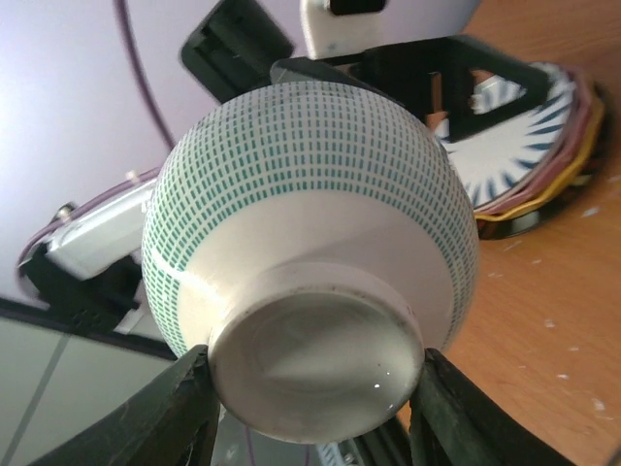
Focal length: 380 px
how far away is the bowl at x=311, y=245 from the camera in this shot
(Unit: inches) approximately 3.3 inches
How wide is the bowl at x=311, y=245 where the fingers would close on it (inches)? approximately 3.1 inches
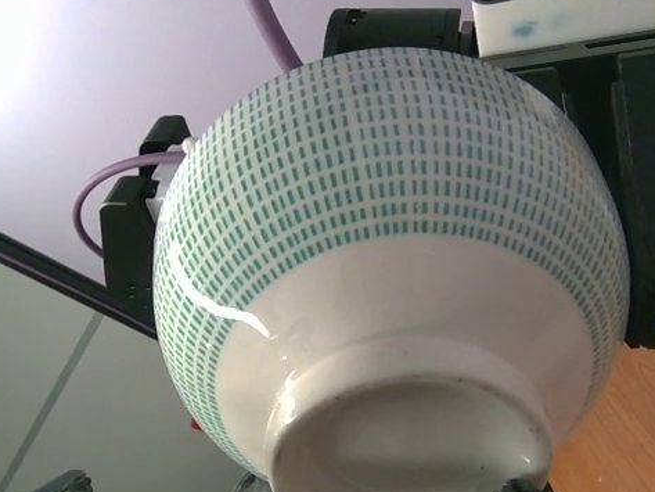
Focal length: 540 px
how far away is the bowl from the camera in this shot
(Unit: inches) approximately 3.3 inches
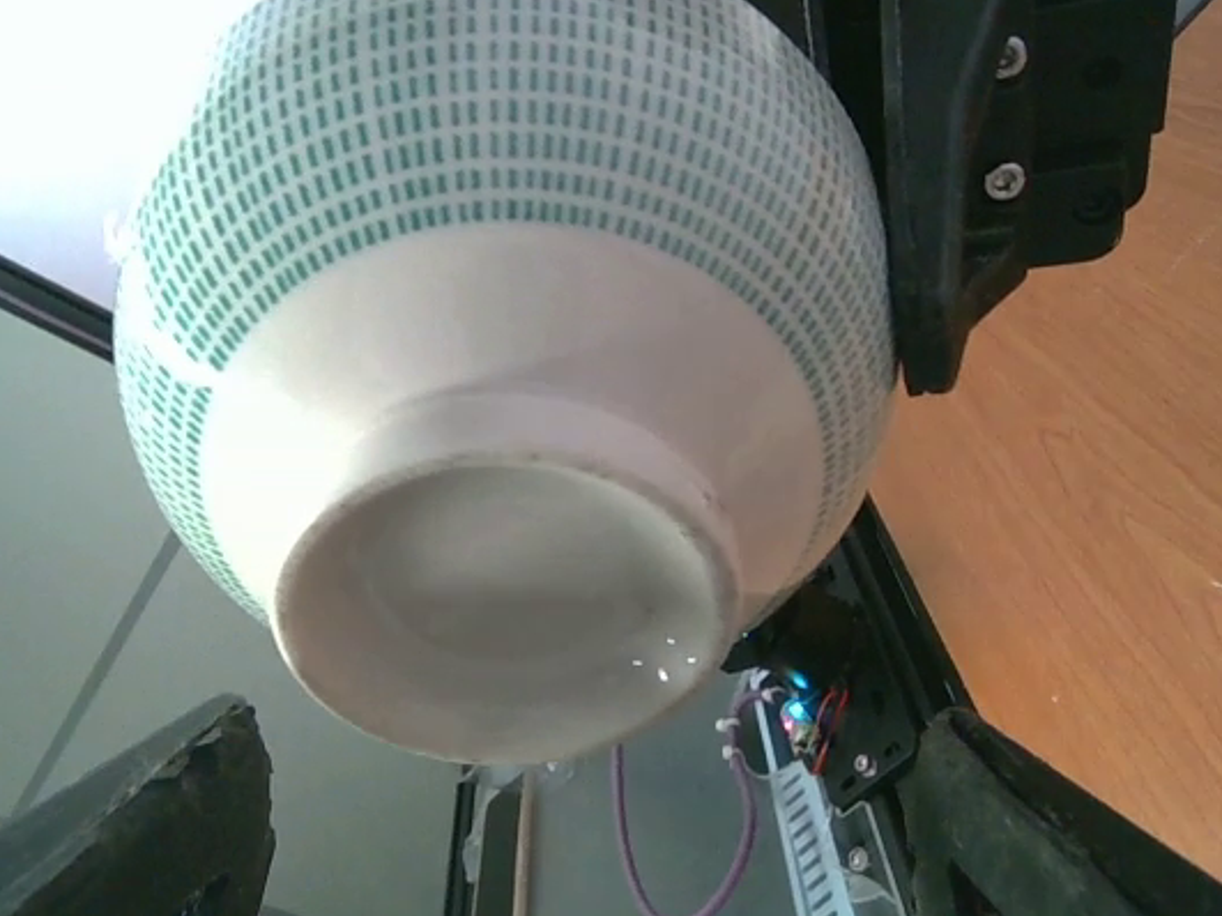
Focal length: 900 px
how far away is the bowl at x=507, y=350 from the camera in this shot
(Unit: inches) approximately 3.5 inches
